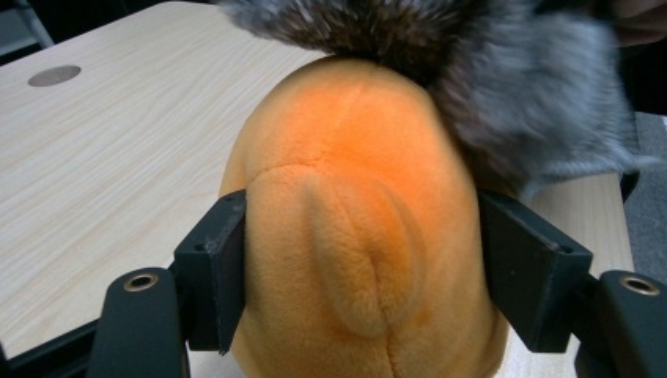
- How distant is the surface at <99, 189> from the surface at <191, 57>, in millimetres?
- About 209 millimetres, straight-line.
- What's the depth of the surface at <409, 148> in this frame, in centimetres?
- I'd estimate 7.3 centimetres.
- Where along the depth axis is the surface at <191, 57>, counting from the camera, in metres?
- The camera is 0.380 metres from the surface at <191, 57>.
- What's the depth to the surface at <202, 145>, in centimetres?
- 26.4 centimetres from the camera.
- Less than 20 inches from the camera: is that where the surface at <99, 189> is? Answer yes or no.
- Yes.
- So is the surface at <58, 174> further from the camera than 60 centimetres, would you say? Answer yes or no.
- No.
